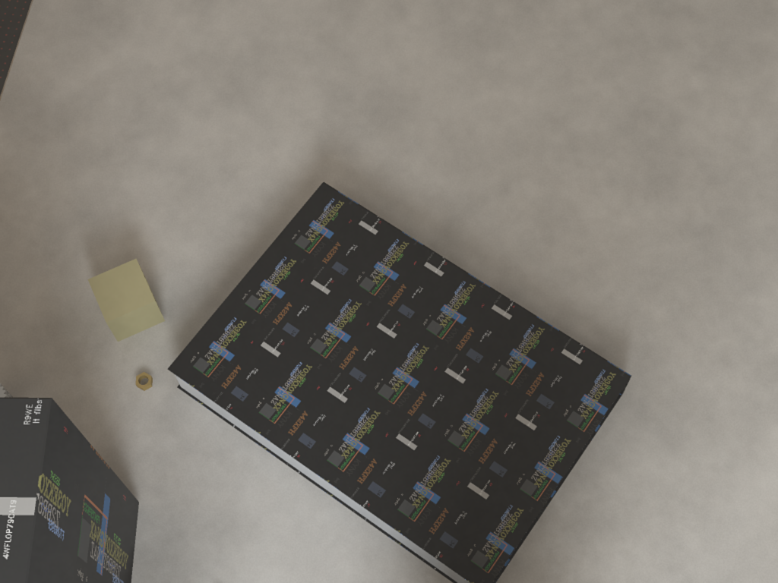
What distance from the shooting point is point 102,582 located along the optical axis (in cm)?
65.6

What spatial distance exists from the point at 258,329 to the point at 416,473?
133 mm

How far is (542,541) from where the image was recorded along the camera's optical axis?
0.728 meters

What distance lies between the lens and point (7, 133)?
84.9 cm

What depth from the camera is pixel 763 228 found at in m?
0.809

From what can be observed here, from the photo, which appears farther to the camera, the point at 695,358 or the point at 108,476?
the point at 695,358

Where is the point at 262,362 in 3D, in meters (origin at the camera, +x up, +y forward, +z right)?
(-0.043, 0.741, -0.077)

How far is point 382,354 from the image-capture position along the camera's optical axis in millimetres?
741

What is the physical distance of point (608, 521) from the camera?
2.402ft

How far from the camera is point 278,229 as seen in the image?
815 millimetres

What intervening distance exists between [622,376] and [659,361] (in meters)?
0.051

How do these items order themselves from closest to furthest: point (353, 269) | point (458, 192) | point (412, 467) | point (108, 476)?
point (108, 476) → point (412, 467) → point (353, 269) → point (458, 192)

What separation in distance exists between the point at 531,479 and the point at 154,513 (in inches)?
8.98

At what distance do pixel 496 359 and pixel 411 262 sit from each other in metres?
0.083

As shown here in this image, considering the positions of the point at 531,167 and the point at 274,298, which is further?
the point at 531,167

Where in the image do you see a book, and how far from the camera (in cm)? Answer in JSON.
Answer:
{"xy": [401, 386], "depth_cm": 73.3}

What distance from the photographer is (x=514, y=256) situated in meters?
0.804

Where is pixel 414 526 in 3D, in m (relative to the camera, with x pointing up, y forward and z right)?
(-0.135, 0.699, 0.015)
